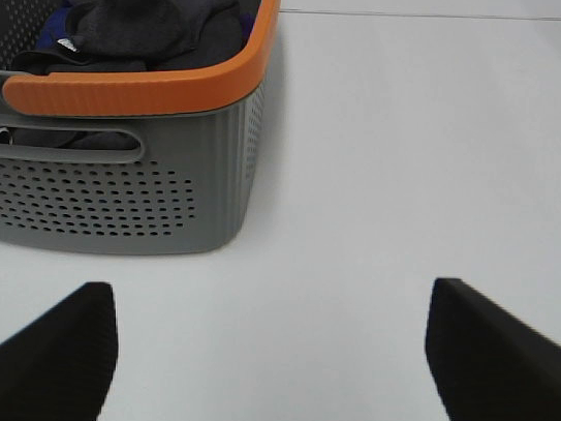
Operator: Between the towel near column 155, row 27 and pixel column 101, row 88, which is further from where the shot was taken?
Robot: the towel near column 155, row 27
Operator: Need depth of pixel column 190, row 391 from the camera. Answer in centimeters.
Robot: about 36.3 centimeters
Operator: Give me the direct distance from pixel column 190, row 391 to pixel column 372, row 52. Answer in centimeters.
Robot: about 46.8 centimeters
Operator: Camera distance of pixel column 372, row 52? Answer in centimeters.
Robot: about 64.5 centimeters
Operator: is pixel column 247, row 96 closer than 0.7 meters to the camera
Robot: yes
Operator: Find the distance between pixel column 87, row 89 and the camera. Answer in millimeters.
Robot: about 271 millimeters
